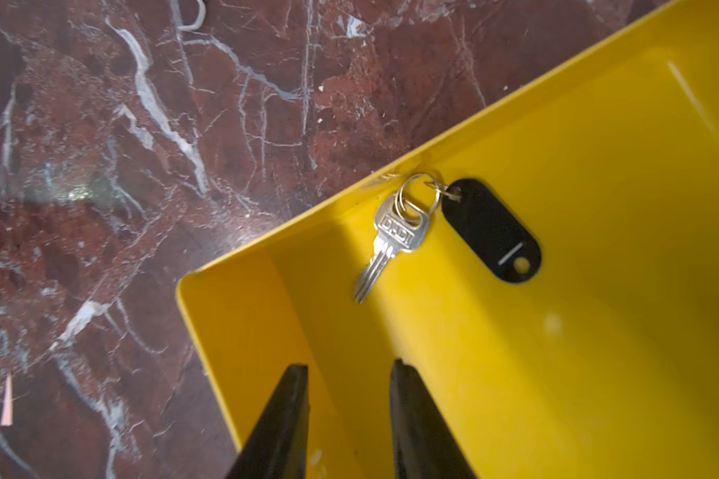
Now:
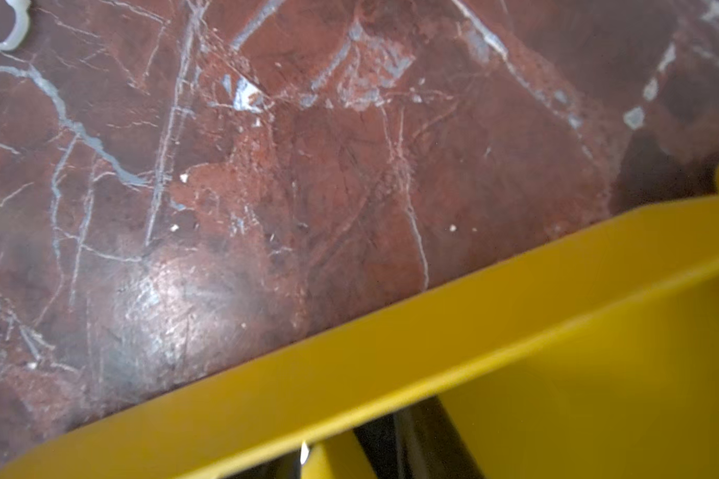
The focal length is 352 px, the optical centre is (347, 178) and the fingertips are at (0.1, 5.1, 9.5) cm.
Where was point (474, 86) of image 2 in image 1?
out of view
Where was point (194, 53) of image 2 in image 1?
[315, 6]
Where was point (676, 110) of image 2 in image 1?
out of view
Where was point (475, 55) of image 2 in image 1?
out of view
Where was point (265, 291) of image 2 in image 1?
[383, 149]
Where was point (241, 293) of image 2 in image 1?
[368, 153]
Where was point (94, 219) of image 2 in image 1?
[268, 124]
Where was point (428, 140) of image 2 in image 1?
[483, 32]
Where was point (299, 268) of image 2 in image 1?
[404, 131]
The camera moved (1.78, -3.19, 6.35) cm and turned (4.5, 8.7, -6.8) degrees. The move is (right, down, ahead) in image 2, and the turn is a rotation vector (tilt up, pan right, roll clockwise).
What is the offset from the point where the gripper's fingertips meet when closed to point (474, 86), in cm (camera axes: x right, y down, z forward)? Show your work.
In image 1: out of view, so can't triangulate
Estimated depth ≈ 11.1 cm
Right of the camera ≈ 4.0 cm
Down from the camera ≈ -2.7 cm
Offset = (right, down, depth) - fingertips = (4.0, -2.7, 11.1) - (0.1, 5.1, 9.5) = (3.9, -7.8, 1.6) cm
Between the fingers? no
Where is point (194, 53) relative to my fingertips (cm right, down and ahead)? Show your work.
In image 1: (315, 6)
Lens distortion: small
Without the rotation = (315, 6) rotated by (-4.5, -8.7, 6.8) degrees = (281, 30)
Parallax in x = 281 - 194 = 87 px
Pixels from centre = 281 - 347 = -66 px
Depth = (focal length · move right - pixels from centre · move ahead) / parallax = (352 · 1.78 - (-66) · 6.35) / 87 = (626.56 - (-419.1)) / 87 = 1045.66 / 87 = 12.0 cm
Right of the camera ≈ -5.3 cm
Down from the camera ≈ -4.0 cm
Offset = (right, down, depth) - fingertips = (-5.3, -4.0, 12.0) - (0.1, 5.1, 9.5) = (-5.4, -9.1, 2.5) cm
Between the fingers? no
